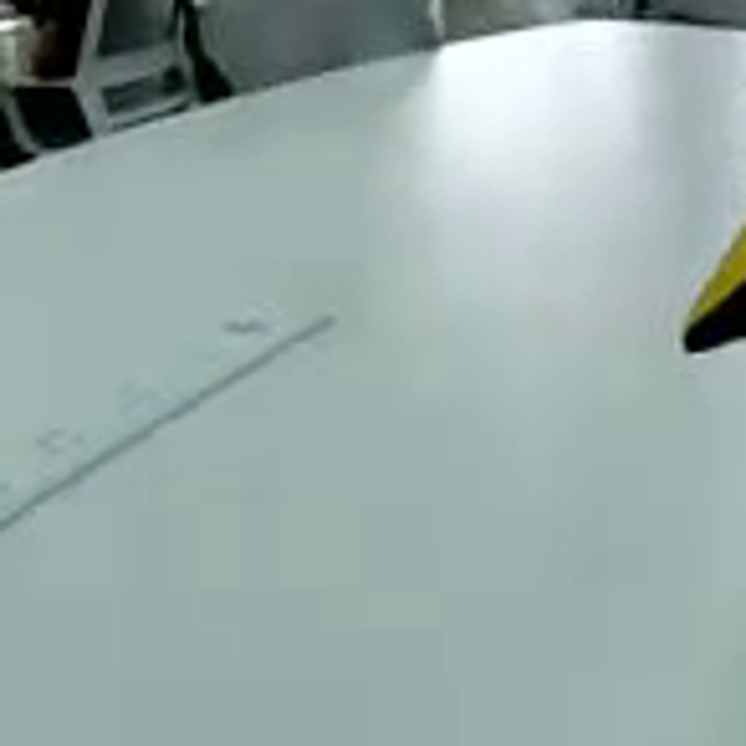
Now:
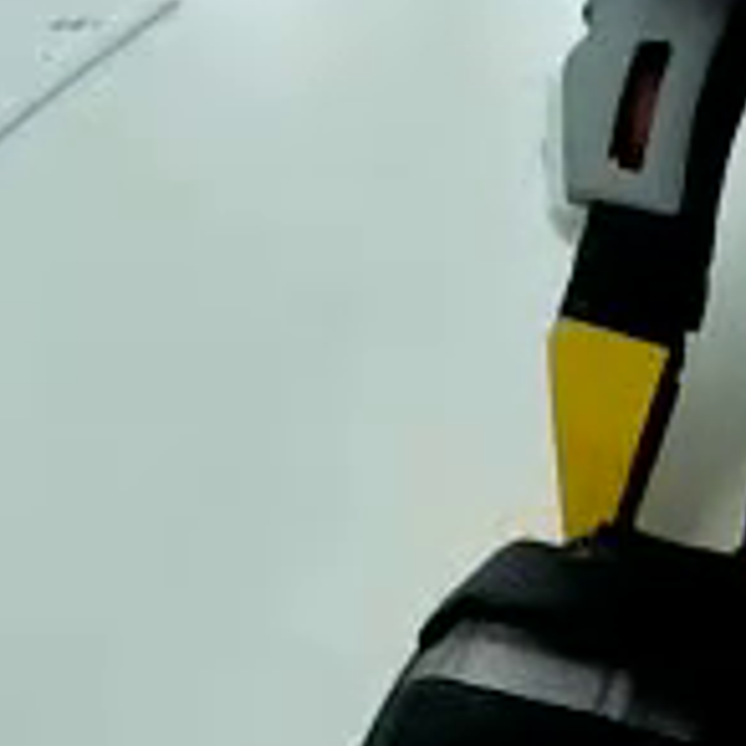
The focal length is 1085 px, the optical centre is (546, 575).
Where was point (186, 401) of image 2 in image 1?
[242, 683]
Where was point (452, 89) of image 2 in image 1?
[548, 428]
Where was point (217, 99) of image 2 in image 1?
[347, 417]
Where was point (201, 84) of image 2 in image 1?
[339, 401]
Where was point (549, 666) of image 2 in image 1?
out of view
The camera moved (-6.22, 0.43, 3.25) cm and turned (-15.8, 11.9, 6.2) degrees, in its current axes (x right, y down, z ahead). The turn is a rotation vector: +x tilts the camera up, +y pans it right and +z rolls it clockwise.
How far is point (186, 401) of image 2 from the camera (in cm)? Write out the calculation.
In image 1: (242, 683)
Lens distortion: too large to triangulate
Depth ≈ 23.8 cm
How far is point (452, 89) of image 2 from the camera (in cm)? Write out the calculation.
In image 1: (548, 428)
Lens distortion: too large to triangulate
Depth ≈ 34.4 cm
